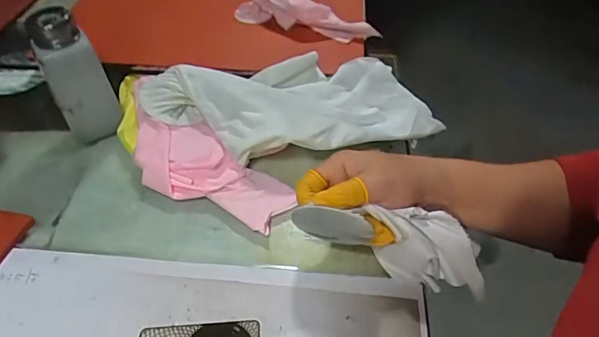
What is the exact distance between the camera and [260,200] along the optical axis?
15.53 inches

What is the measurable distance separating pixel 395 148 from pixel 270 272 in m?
0.192

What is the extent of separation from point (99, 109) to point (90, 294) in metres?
0.192

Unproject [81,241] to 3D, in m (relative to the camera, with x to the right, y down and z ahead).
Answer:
(-0.190, 0.063, 0.376)

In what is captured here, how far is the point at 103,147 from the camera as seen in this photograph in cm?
45.2

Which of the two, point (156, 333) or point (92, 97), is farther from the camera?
point (92, 97)

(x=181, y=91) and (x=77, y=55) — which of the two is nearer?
(x=77, y=55)

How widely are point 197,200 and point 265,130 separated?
0.295ft

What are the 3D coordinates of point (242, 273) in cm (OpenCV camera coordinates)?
(-4.6, 8.4, 34.5)

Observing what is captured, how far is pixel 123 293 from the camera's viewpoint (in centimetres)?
33.5

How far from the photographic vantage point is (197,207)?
1.304 ft

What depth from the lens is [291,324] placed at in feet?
1.038

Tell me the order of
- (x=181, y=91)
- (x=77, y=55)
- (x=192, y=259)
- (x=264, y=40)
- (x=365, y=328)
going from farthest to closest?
1. (x=264, y=40)
2. (x=181, y=91)
3. (x=77, y=55)
4. (x=192, y=259)
5. (x=365, y=328)

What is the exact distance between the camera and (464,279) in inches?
13.38

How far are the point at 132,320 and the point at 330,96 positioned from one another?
28.1 centimetres

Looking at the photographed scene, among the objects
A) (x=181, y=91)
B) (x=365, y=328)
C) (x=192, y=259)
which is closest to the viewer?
(x=365, y=328)

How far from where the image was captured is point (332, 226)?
0.323 meters

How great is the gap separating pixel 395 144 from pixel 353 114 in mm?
54

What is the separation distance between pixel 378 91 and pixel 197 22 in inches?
9.58

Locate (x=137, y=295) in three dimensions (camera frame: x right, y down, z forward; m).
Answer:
(-0.125, 0.098, 0.335)

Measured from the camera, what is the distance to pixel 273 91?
1.503 ft

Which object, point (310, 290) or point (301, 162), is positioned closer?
point (310, 290)

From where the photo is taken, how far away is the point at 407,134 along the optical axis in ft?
1.458
